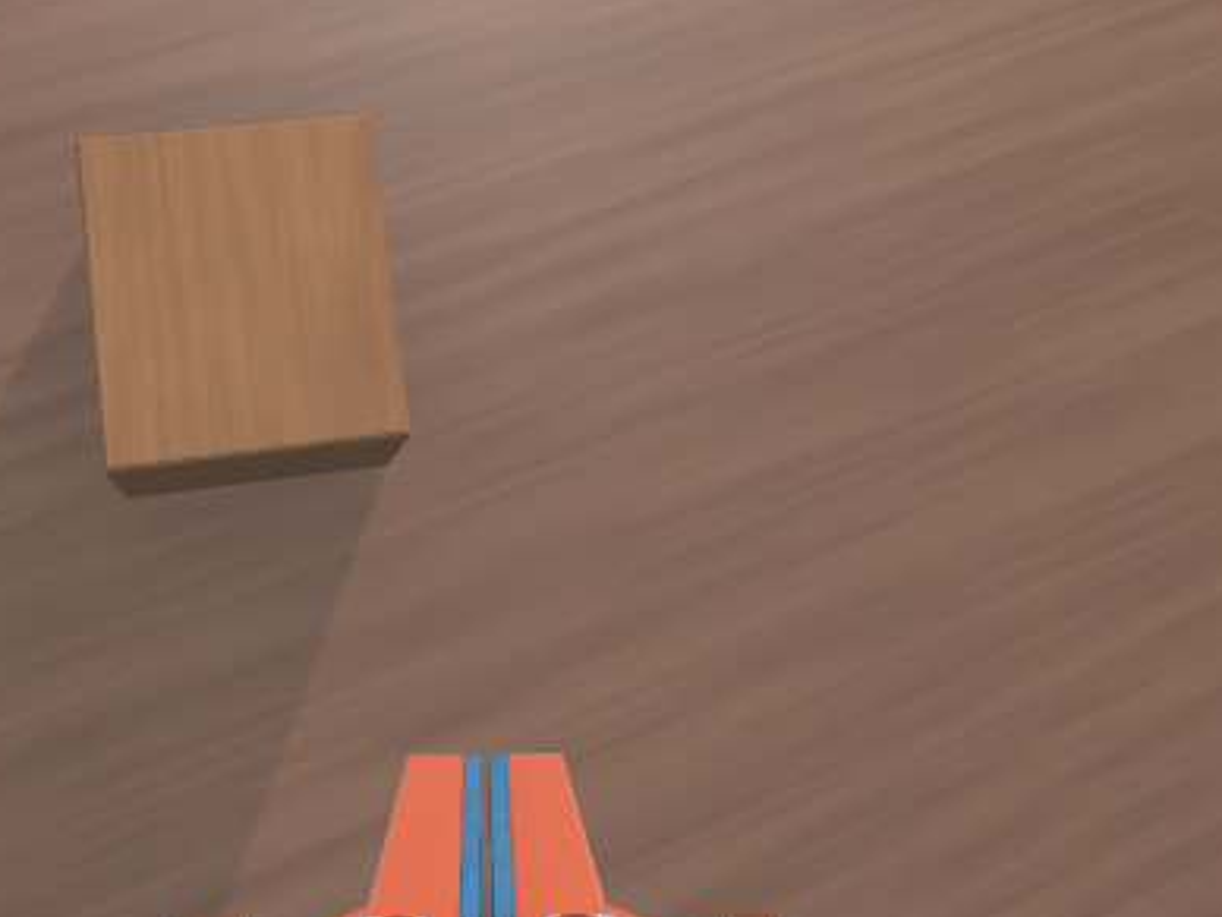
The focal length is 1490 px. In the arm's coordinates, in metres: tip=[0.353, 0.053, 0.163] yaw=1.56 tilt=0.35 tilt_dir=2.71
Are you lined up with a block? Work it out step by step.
Block: pixel (240, 304)
Where the gripper would land: (401, 757)
Error right in the image ~ -0.030 m
Error up in the image ~ 0.072 m
Image right, in the arm's axes = (cos(yaw), sin(yaw)) = (cos(1.56), sin(1.56)) = (0.011, 1.000)
Image up, in the arm's axes = (-sin(yaw), cos(yaw)) = (-1.000, 0.011)
Move = error right * image right + error up * image up = -0.030 * (0.011, 1.000) + 0.072 * (-1.000, 0.011) = (-0.072, -0.029) m
New position = tip + move = (0.353, 0.053) + (-0.072, -0.029) = (0.281, 0.024) m
Length of the move = sqrt((-0.072)**2 + (-0.029)**2) = 0.078 m
Lined up (within 0.02 m)? 0.078 >= 0.02, so no
